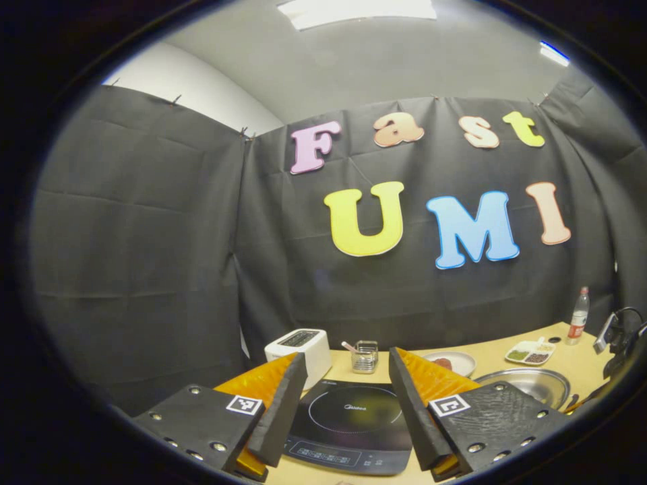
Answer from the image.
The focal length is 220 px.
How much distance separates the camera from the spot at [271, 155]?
I'd estimate 118.5 centimeters.
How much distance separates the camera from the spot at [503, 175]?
I'd estimate 67.4 centimeters.
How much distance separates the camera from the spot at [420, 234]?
I'd estimate 79.5 centimeters.
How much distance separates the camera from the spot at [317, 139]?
I'd estimate 110.1 centimeters.
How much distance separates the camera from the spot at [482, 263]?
I'd estimate 68.2 centimeters.
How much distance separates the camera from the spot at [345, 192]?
I'd estimate 94.0 centimeters.
